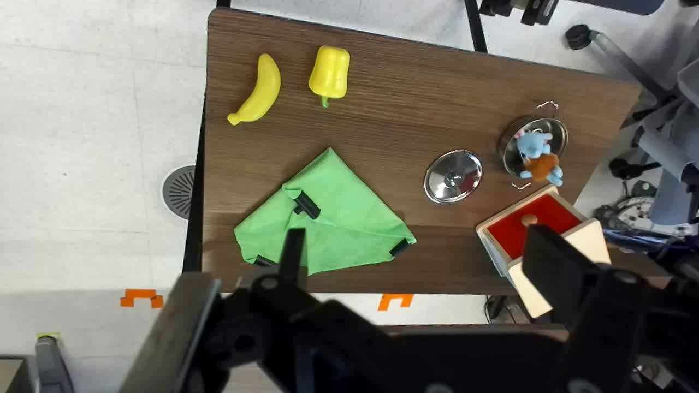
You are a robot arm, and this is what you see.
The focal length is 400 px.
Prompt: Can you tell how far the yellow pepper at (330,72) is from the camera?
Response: 0.488 m.

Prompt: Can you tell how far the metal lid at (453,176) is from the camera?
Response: 0.625 m.

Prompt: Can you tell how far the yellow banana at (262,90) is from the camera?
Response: 0.489 m.

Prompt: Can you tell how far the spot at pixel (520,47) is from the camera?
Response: 1.292 m.

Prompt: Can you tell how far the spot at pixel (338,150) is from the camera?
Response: 0.572 m.

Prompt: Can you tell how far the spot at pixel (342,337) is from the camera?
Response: 0.088 m.

